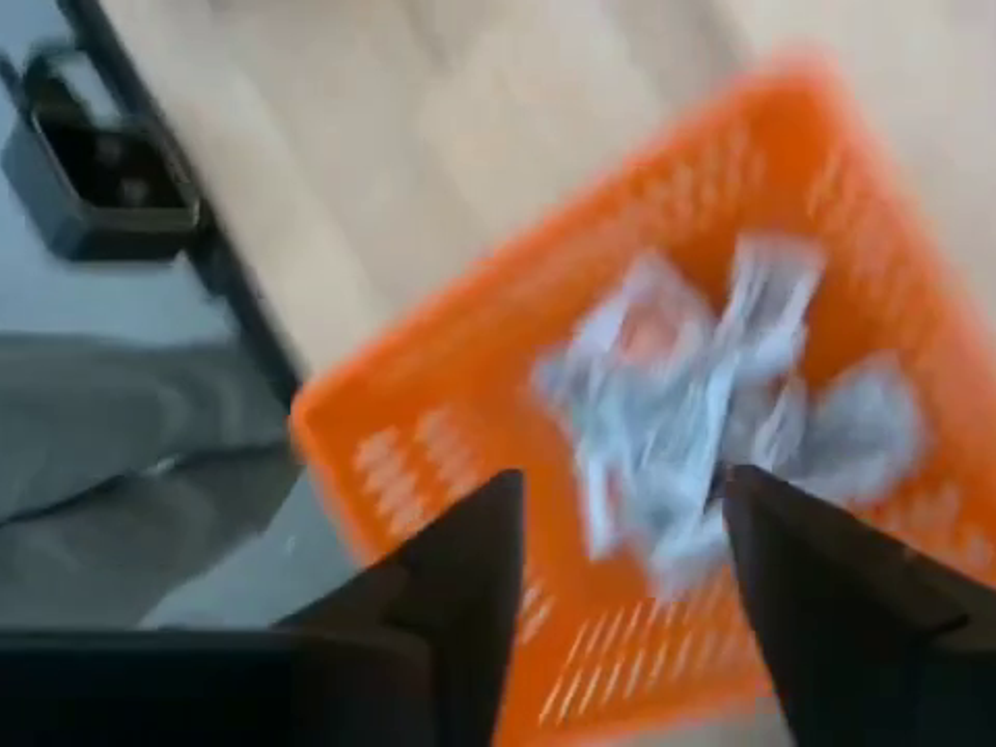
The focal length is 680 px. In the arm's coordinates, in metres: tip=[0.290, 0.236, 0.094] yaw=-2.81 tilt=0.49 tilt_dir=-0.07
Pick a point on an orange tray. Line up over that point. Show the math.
Orange tray: pixel (424, 416)
Going straight down, the gripper lands at: (715, 413)
Gap right in the picture ≈ -0.093 m
Gap up in the picture ≈ -0.012 m
Picture right, in the arm's axes = (cos(yaw), sin(yaw)) = (cos(-2.81), sin(-2.81)) = (-0.946, -0.326)
Picture up, in the arm's axes = (-sin(yaw), cos(yaw)) = (0.326, -0.946)
Move = gap right × picture right + gap up × picture up = -0.093 × (-0.946, -0.326) + (-0.012) × (0.326, -0.946) = (0.084, 0.042) m
Target = tip + move = (0.290, 0.236) + (0.084, 0.042) = (0.374, 0.278) m
Distance to move = √(0.084² + 0.042²) = 0.094 m
Lined up already (within 0.02 m)? 0.094 ≥ 0.02, so no
